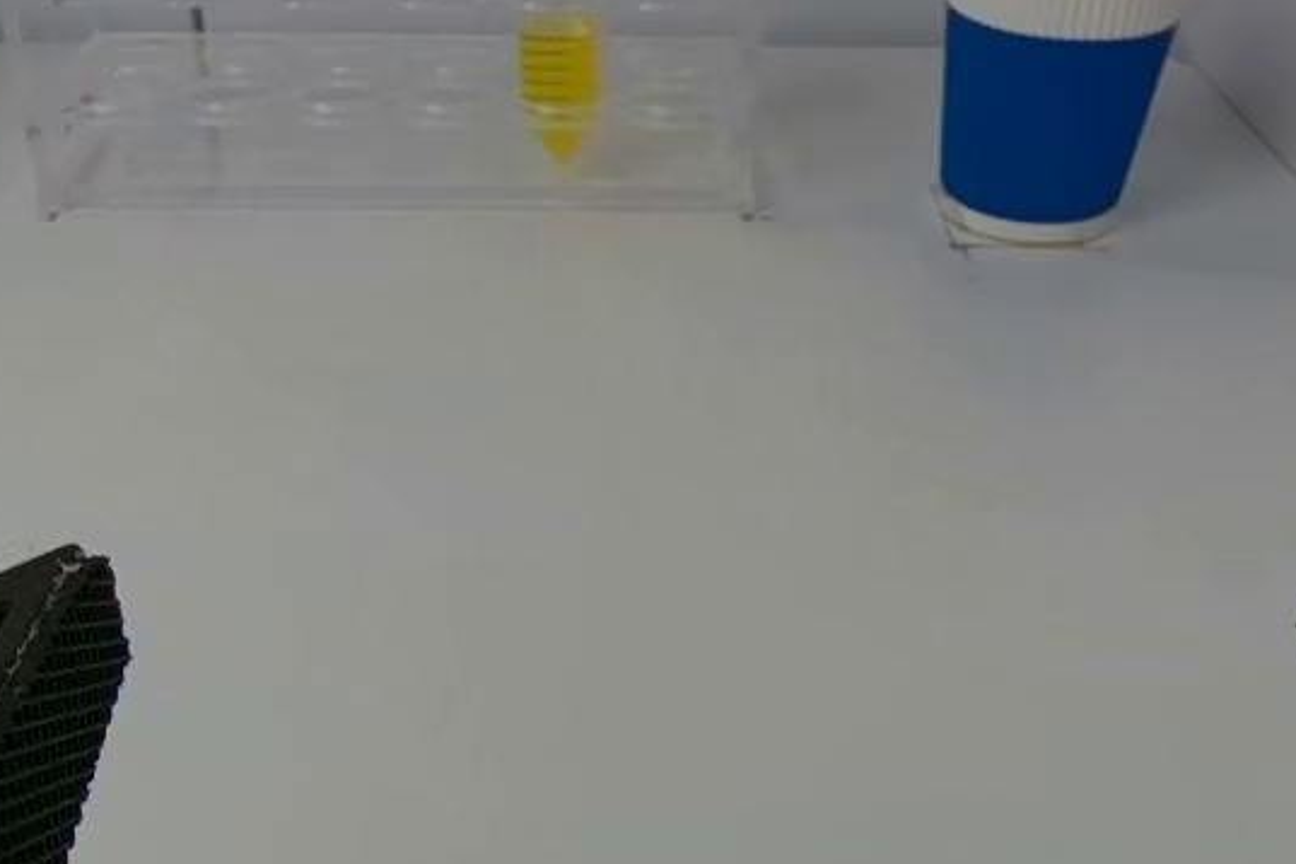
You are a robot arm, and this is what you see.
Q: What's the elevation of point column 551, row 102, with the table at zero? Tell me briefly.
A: Relative to the table, the height of point column 551, row 102 is 1.3 inches.
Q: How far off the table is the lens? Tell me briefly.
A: The camera is 8.4 inches above the table.
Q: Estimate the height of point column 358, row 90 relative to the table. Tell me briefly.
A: Point column 358, row 90 is 1.3 inches above the table.
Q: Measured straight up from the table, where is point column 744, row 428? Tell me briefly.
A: Relative to the table, the height of point column 744, row 428 is 0.0 inches.
